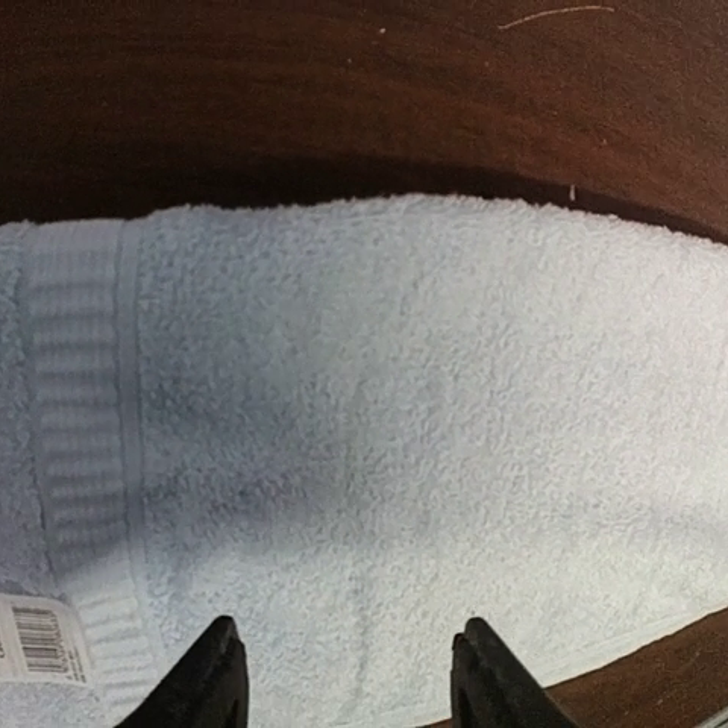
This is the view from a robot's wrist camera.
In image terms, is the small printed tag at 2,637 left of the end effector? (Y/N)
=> Y
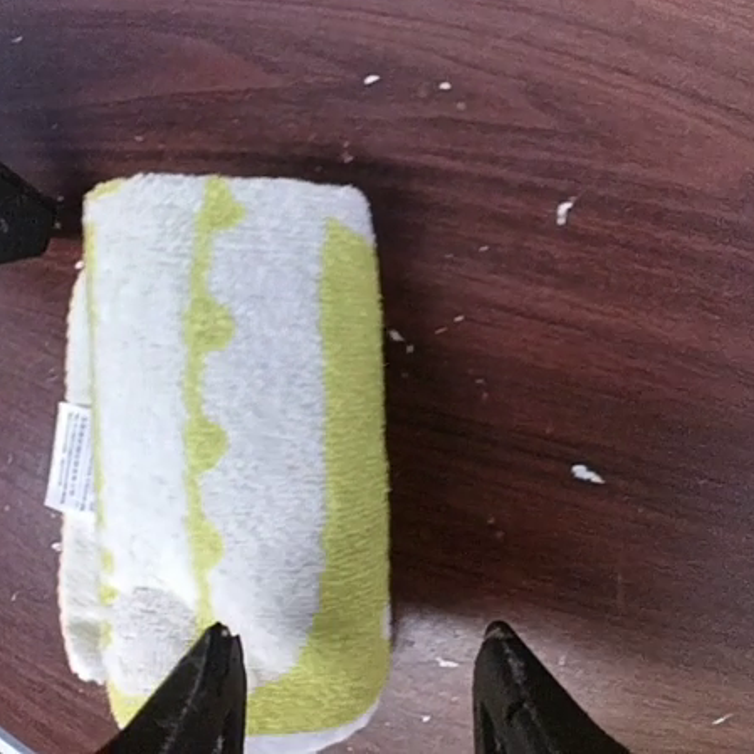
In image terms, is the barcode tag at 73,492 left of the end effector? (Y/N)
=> Y
